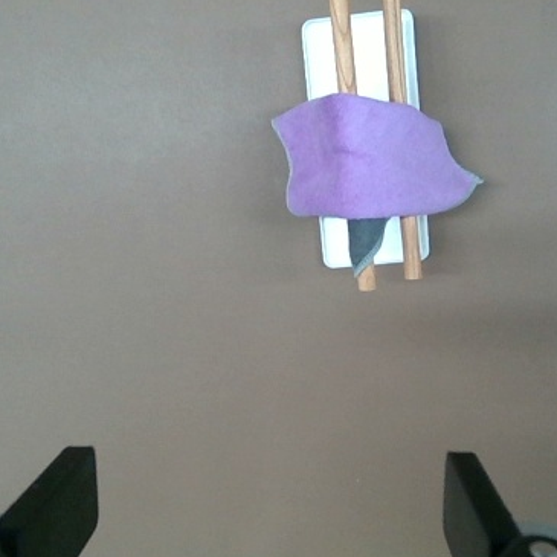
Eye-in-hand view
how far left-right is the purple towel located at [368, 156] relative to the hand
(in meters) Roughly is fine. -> right 0.05
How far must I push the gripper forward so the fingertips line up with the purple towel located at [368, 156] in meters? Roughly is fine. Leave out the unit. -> 0.30
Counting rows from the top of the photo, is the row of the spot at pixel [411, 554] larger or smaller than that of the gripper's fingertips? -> larger
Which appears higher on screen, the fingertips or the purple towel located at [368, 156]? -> the purple towel located at [368, 156]
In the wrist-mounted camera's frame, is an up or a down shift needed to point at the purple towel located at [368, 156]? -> up
